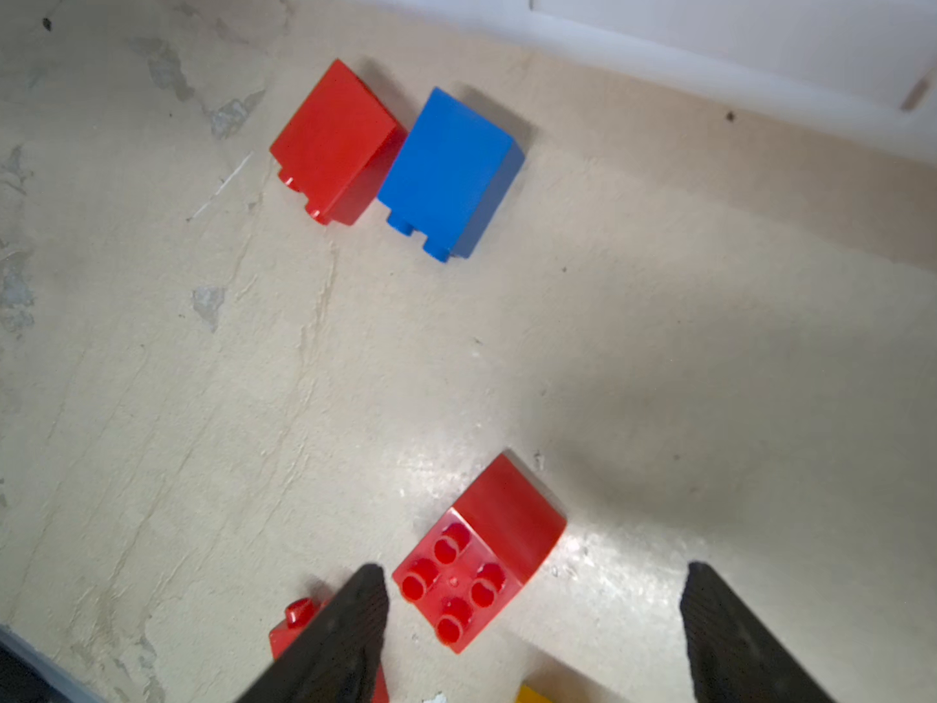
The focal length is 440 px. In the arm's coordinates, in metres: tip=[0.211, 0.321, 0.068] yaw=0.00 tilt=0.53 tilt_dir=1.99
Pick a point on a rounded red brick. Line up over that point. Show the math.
Rounded red brick: pixel (479, 555)
Going straight down, the gripper lands at: (568, 505)
Gap right in the image: about -0.026 m
Gap up in the image: about -0.011 m
Image right, in the arm's axes = (cos(yaw), sin(yaw)) = (cos(0.00), sin(0.00)) = (1.000, 0.000)
Image up, in the arm's axes = (-sin(yaw), cos(yaw)) = (0.000, 1.000)
Move = gap right * image right + gap up * image up = -0.026 * (1.000, 0.000) + (-0.011) * (0.000, 1.000) = (-0.026, -0.011) m
Goal = tip + move = (0.211, 0.321) + (-0.026, -0.011) = (0.185, 0.310) m
Distance to move = sqrt((-0.026)^2 + (-0.011)^2) = 0.028 m
Lined up before moving (within 0.02 m)? 0.028 >= 0.02, so no
